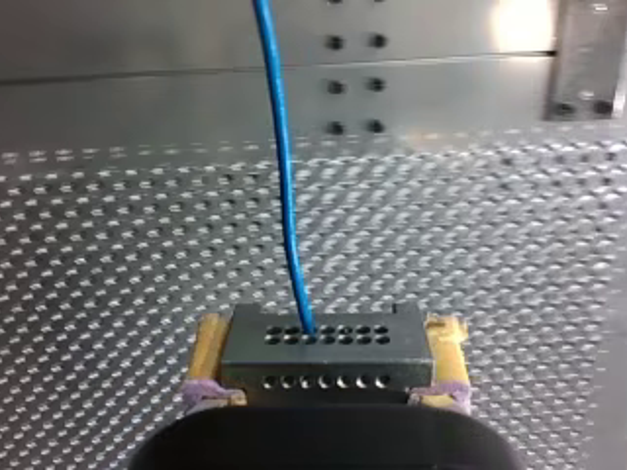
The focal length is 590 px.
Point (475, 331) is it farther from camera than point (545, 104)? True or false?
true
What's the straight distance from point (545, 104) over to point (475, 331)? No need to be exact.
about 20 cm
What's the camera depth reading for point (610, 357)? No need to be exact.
about 53 cm
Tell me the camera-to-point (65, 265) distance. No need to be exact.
about 48 cm
